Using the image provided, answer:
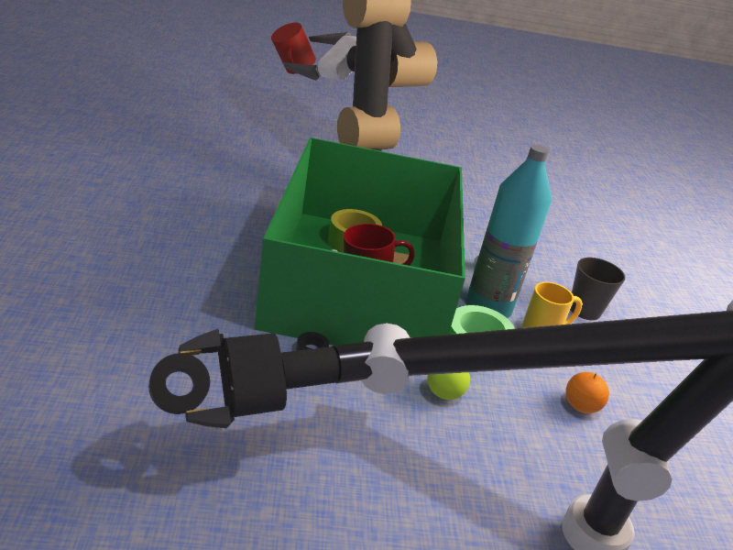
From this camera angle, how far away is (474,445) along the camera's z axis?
977 millimetres

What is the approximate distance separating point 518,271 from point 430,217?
0.926 ft

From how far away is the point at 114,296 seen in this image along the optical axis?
3.667 feet

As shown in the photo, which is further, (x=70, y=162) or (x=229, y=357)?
(x=70, y=162)

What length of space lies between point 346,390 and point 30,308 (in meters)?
0.498

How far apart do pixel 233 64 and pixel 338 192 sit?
0.955m

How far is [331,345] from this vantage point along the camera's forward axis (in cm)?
110.7

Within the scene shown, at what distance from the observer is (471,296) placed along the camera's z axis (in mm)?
1247

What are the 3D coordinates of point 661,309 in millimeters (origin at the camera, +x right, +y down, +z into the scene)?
(576, 67, 1364)

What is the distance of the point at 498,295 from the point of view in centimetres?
121.0

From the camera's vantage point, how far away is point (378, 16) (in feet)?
4.278

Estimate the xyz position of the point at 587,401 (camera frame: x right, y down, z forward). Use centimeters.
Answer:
(33.0, 18.9, 103.9)

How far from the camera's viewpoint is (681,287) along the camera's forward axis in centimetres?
145.0

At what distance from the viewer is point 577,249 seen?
1.512 meters

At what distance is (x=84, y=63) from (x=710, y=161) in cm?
186.4

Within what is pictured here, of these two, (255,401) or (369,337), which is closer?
(255,401)

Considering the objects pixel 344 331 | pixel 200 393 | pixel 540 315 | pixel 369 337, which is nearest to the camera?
pixel 200 393
